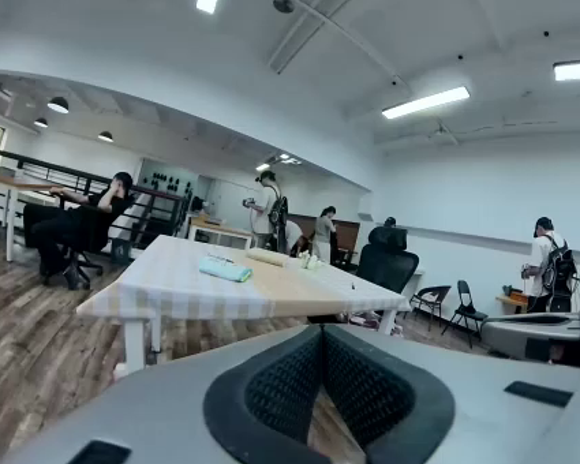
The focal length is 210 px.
**Less than 2 m between the lens and the pouch @ (227, 272)?**
yes

**Check if pixel (388, 124) is closer to camera than pixel (341, 239).**
yes

**Say how much deeper pixel (363, 180) sits than pixel (485, 135). Answer in metres.**
~1.85 m

**Does the gap between the lens and pixel (165, 325) exceed 2.3 m?**
no

**Which one is more distant from the lens: pixel (335, 276) or pixel (179, 321)?**
pixel (179, 321)

**Using depth, how far is pixel (165, 325) from the pouch @ (227, 272) (metres)?**
~1.29 m

